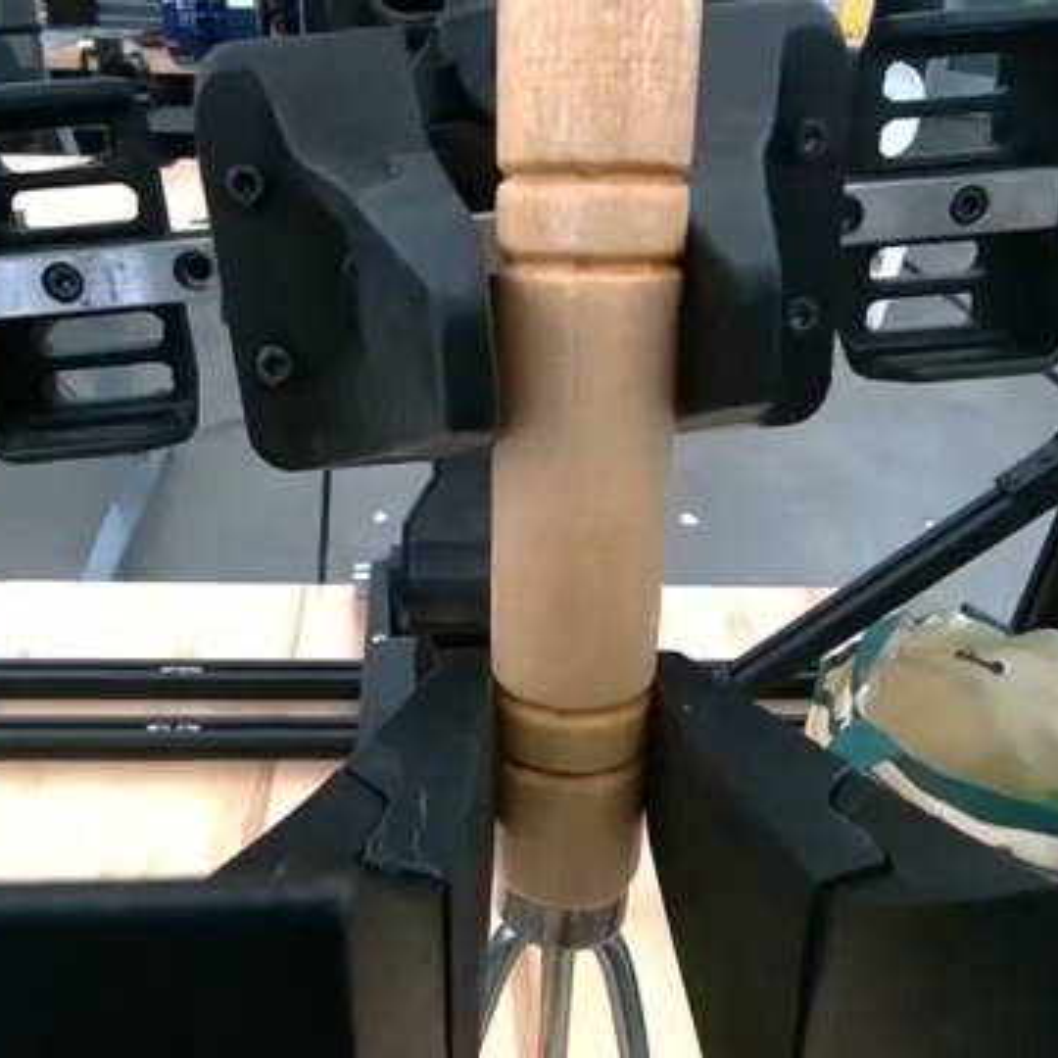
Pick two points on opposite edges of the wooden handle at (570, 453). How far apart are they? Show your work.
Real size: about 1.6 cm
Endpoints: (496, 453), (669, 455)
Size in the image = sqrt((669 - 496)^2 + (455 - 453)^2) = 173 px
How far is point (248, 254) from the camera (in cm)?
12.8
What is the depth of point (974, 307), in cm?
16.4
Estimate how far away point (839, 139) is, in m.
0.126
